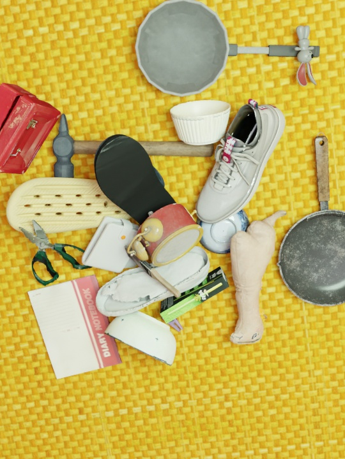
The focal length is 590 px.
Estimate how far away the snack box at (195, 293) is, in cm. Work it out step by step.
Opposite edges: (160, 315), (225, 276)
True span across the line of sight ~ 15.5 cm
Span in the image = sqrt((225 - 160)**2 + (315 - 276)**2) = 76 px
Depth = focal length * true span / span in the image = 590 * 15.5 / 76 = 120.3 cm
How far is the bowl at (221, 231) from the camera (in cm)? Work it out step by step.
Opposite edges: (200, 240), (247, 228)
True span across the line of sight ~ 9.8 cm
Span in the image = sqrt((247 - 200)**2 + (240 - 228)**2) = 49 px
Depth = focal length * true span / span in the image = 590 * 9.8 / 49 = 118.0 cm
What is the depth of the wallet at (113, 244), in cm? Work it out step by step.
Opposite edges: (82, 262), (135, 262)
True span across the line of sight ~ 10.9 cm
Span in the image = 135 - 82 = 53 px
Depth = focal length * true span / span in the image = 590 * 10.9 / 53 = 121.3 cm
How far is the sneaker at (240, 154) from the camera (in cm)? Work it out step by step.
Opposite edges: (265, 104), (209, 223)
True span across the line of sight ~ 25.2 cm
Span in the image = sqrt((265 - 209)**2 + (223 - 104)**2) = 132 px
Depth = focal length * true span / span in the image = 590 * 25.2 / 132 = 112.6 cm
